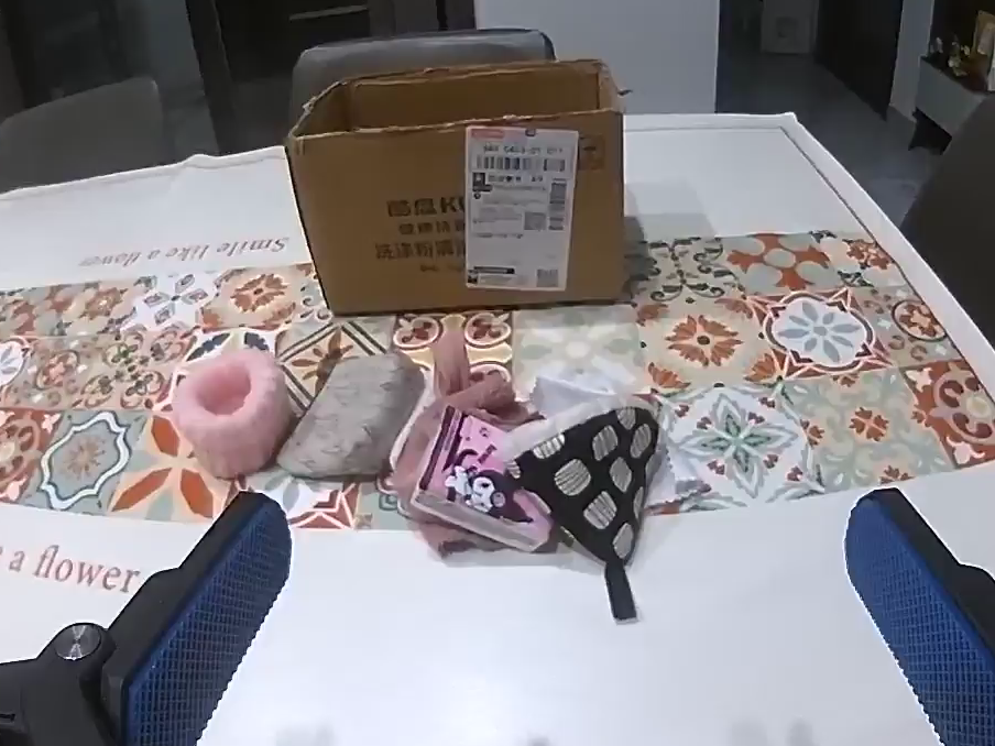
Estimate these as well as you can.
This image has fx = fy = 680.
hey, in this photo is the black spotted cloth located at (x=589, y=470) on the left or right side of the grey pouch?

right

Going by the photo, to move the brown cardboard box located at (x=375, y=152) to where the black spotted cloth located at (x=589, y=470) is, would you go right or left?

right

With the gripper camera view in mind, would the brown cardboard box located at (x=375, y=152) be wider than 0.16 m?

yes

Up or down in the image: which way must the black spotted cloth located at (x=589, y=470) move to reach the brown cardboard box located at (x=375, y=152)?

up

